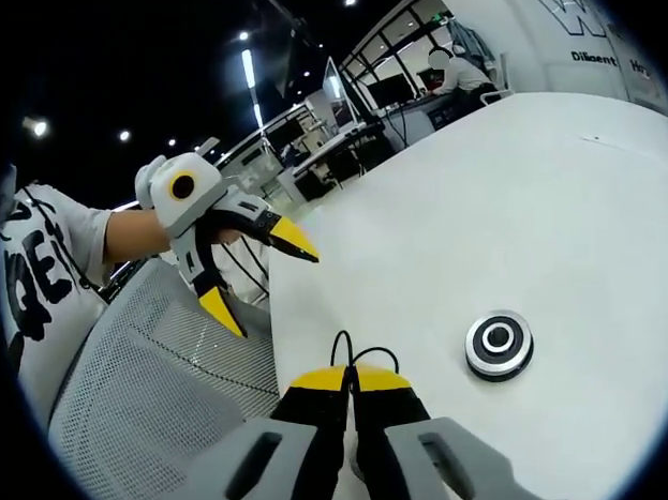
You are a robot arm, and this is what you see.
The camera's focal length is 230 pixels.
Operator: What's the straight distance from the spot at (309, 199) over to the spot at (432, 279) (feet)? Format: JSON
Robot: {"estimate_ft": 11.9}
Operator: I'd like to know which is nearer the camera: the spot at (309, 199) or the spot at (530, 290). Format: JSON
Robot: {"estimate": "spot at (530, 290)"}
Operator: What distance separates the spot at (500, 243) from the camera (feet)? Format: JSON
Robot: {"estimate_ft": 0.5}
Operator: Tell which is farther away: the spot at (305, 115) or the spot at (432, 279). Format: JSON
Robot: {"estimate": "spot at (305, 115)"}
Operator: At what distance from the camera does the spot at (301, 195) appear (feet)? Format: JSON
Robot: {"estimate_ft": 12.0}
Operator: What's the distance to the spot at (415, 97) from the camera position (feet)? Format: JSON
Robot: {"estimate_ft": 6.8}
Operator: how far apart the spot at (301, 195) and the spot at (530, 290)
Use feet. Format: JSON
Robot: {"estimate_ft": 12.2}
